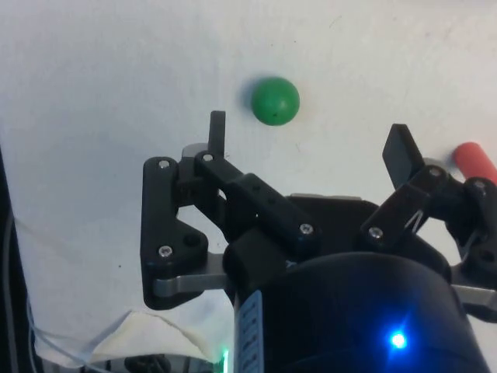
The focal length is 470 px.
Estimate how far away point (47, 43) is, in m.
0.420
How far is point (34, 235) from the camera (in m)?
0.566
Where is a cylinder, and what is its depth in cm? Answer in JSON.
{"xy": [474, 162], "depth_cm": 46.0}
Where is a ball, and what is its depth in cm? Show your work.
Pixel: (275, 100)
Opposite edges: (251, 101), (299, 101)
Apparent size = 299 - 251 = 48 px
True size ≈ 4.3 cm
Distance from the camera = focal length · true size / apparent size = 470 · 4.3 / 48 = 42.1 cm
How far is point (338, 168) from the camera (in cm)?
50.0
